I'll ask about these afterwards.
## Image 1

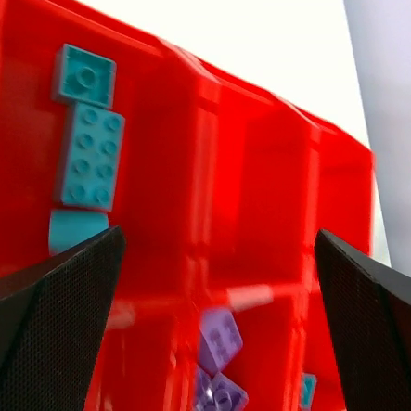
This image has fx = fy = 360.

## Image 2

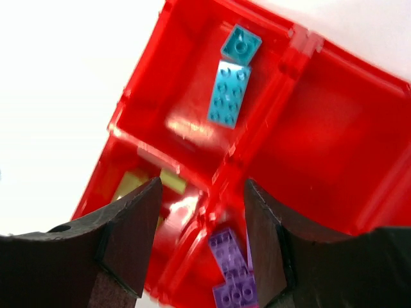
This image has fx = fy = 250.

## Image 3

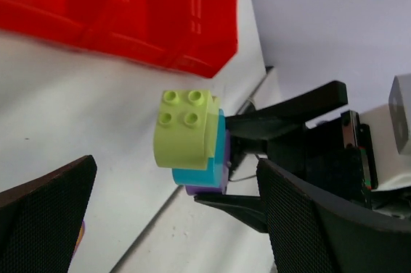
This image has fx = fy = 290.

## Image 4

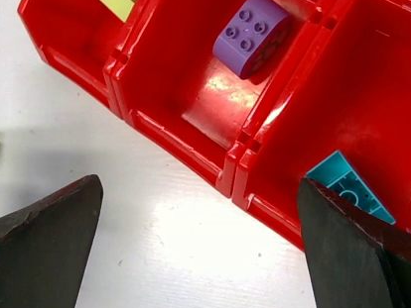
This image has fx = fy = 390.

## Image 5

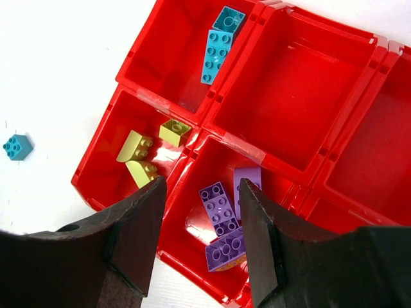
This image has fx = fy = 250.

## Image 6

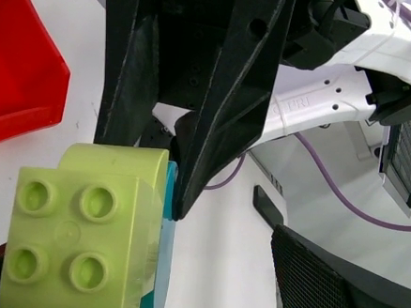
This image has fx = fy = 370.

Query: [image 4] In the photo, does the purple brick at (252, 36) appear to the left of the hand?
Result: no
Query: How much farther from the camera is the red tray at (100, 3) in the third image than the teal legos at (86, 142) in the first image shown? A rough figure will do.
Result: 35 millimeters
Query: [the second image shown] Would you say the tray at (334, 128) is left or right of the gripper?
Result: right
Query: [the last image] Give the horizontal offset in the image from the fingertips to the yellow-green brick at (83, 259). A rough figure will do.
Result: 14 millimeters to the left
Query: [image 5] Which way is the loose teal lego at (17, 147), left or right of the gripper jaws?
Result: left
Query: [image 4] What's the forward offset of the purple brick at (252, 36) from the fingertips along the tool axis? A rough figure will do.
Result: 166 millimeters
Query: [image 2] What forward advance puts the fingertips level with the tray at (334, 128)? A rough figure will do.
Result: 119 millimeters
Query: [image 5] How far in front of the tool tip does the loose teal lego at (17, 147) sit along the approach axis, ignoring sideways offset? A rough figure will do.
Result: 185 millimeters
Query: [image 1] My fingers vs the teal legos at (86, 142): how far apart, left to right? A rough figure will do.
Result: 86 millimeters to the left
